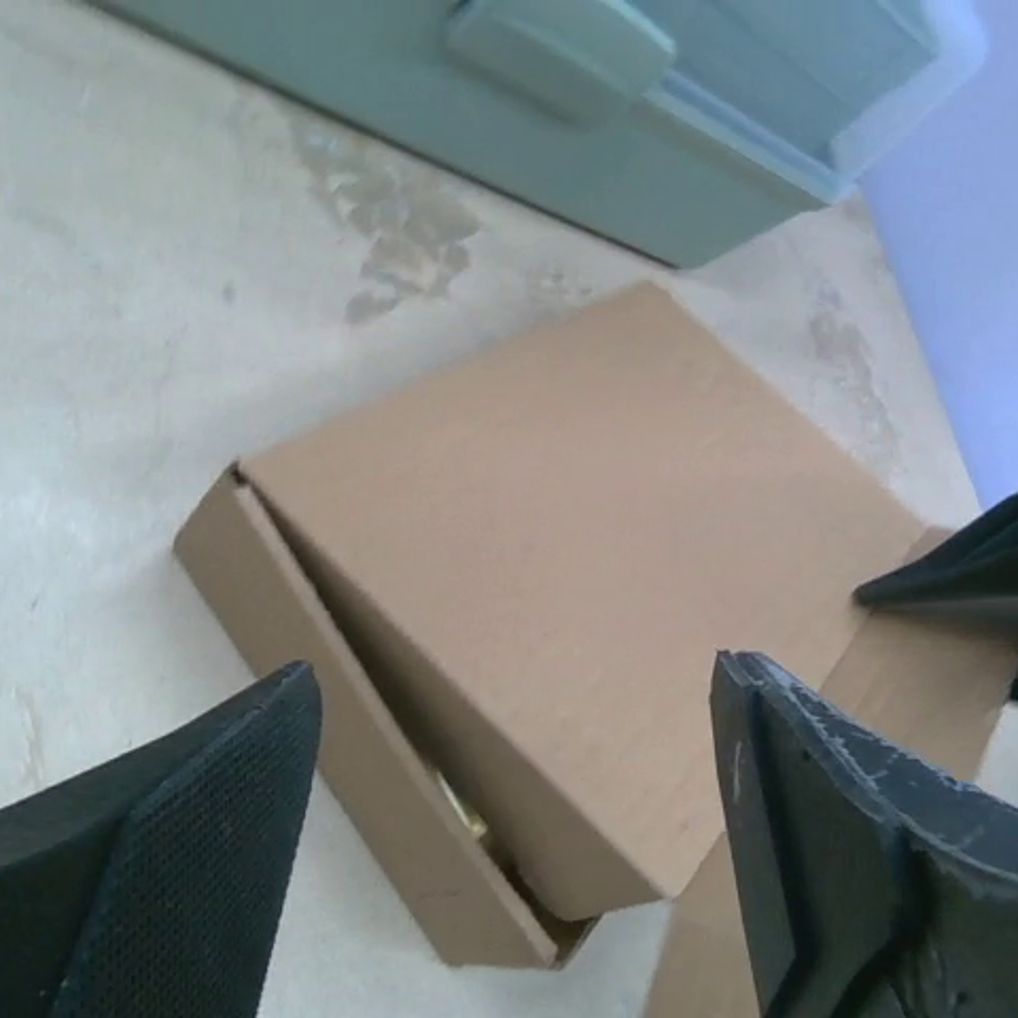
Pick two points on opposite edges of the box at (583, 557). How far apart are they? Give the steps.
Physical size ≈ 20.0 cm
Endpoints: (488, 352), (716, 840)
Size in pixels = √((716 − 488)² + (840 − 352)²) = 539 px
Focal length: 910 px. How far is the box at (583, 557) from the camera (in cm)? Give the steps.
Distance = focal length × physical size / size in pixels = 910 × 20.0 / 539 = 33.8 cm
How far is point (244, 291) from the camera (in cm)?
37.3
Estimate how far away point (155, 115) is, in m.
0.37
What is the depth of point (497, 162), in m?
0.47
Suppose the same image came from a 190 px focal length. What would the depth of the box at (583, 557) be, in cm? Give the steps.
Distance = focal length × physical size / size in pixels = 190 × 20.0 / 539 = 7.1 cm
